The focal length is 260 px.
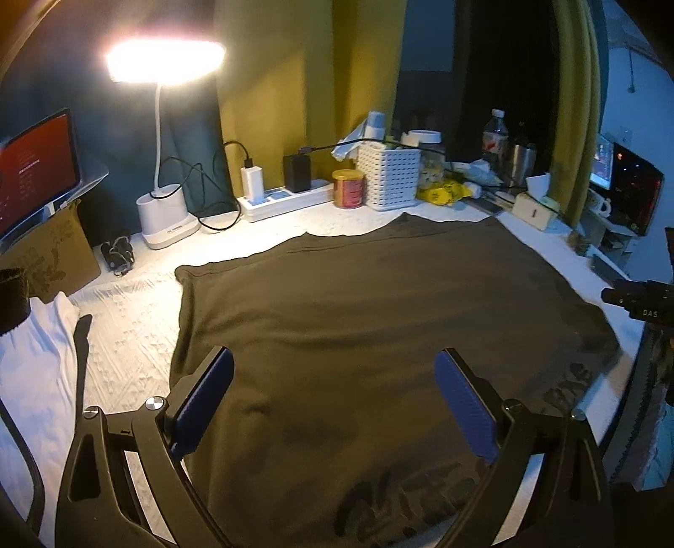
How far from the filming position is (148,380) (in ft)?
0.589

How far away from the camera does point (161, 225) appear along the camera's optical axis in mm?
366

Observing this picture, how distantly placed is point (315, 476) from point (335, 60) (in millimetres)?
584

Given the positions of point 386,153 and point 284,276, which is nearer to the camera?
point 284,276

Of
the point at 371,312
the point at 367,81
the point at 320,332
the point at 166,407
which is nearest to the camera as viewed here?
the point at 166,407

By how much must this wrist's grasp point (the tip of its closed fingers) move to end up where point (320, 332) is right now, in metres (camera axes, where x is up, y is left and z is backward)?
(-0.013, 0.012, -0.093)

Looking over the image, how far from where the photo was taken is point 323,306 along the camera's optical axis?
0.822 feet

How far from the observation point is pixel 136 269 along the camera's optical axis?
0.302 meters

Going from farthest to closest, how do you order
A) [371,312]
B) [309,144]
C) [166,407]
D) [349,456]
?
[309,144] → [371,312] → [349,456] → [166,407]

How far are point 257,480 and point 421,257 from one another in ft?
1.004

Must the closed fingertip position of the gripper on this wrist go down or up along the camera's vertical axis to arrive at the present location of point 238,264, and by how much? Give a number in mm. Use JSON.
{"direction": "up", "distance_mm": 52}

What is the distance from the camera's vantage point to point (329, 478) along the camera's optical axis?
4.99 inches

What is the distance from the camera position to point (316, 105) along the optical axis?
40.2cm

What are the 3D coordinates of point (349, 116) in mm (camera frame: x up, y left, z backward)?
(308, -29, -426)

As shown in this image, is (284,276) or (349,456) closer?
(349,456)

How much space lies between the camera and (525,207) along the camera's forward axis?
16.70 inches

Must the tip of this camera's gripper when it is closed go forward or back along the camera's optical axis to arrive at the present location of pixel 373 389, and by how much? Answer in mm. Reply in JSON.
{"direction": "forward", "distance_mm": 54}

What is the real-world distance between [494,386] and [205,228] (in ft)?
1.510

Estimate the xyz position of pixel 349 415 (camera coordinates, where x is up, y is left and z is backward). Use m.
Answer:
(-0.098, -0.011, -0.167)

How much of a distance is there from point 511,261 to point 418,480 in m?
0.310

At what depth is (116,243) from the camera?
0.312 metres

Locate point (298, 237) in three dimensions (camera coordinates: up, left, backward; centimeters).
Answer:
(5.4, 4.8, -34.6)

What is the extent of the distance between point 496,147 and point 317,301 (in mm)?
613

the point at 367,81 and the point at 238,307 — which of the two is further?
the point at 367,81

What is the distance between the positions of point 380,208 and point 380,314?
256 mm

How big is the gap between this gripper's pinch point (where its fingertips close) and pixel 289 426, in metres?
0.074

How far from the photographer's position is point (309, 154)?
0.448m
